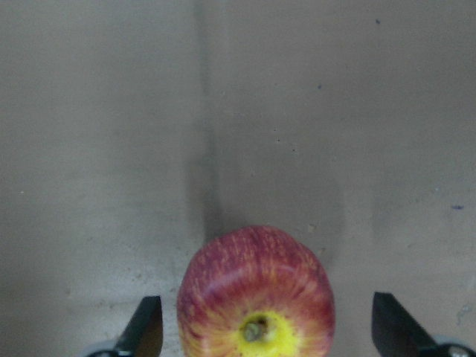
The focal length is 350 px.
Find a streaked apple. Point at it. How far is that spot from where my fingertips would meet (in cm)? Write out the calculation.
Where the fingertips would meet: pixel (265, 303), depth ≈ 16.0 cm
Streaked apple: pixel (255, 297), depth ≈ 12.6 cm
Forward = object depth - fingertip depth = 12.6 - 16.0 = -3.4 cm
Right of the fingertips ≈ -0.6 cm
Down from the fingertips ≈ -1.5 cm
Total distance = sqrt(forward^2 + right^2 + down^2) = sqrt((-3.4)^2 + (-0.6)^2 + (-1.5)^2) = 3.8 cm
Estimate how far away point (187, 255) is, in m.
0.188
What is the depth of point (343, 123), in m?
0.186
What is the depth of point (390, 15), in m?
0.185
